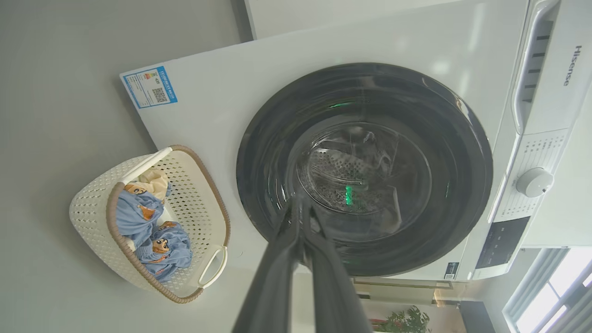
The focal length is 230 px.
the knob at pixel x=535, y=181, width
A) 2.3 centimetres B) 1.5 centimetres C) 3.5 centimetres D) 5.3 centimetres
D) 5.3 centimetres

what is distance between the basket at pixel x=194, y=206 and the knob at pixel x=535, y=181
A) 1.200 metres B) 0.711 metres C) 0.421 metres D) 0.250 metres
B) 0.711 metres

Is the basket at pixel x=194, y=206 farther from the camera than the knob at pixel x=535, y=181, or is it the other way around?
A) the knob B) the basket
B) the basket

